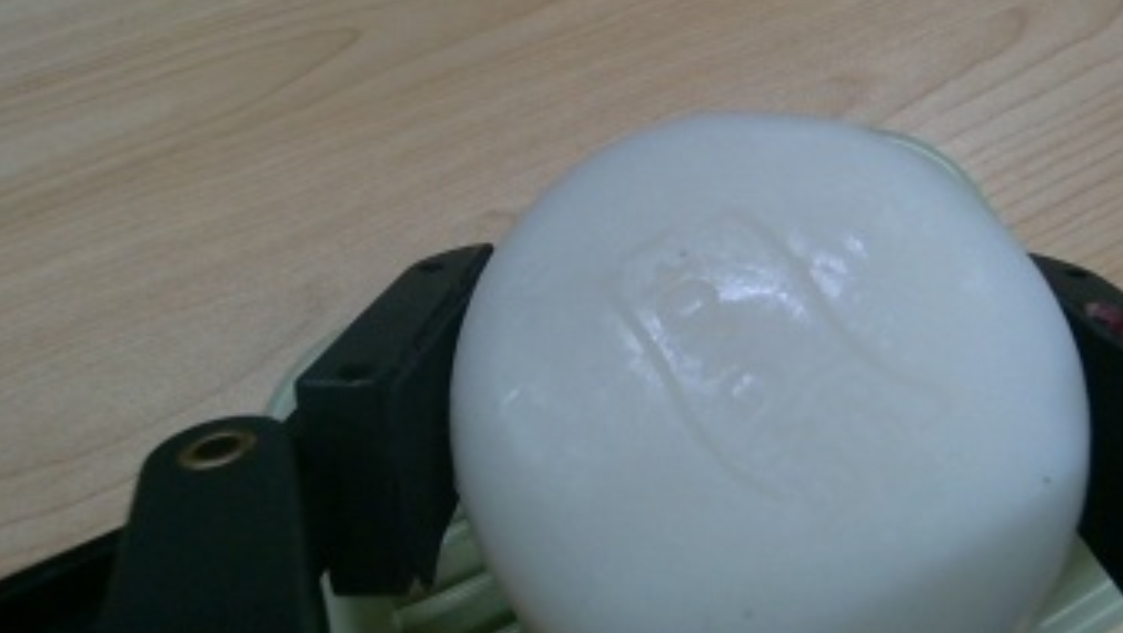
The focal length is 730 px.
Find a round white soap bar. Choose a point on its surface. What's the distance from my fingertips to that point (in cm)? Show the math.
Where the fingertips would meet: pixel (731, 301), depth ≈ 11.4 cm
Round white soap bar: pixel (771, 394), depth ≈ 6.8 cm
Forward = object depth − fingertip depth = 6.8 − 11.4 = -4.6 cm
Right of the fingertips ≈ 0.0 cm
Down from the fingertips ≈ 0.6 cm
Distance = √(forward² + right² + down²) = √((-4.6)² + 0.0² + 0.6²) = 4.6 cm
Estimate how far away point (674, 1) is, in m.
0.177
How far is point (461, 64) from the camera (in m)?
0.168
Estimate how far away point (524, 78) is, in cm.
16.7
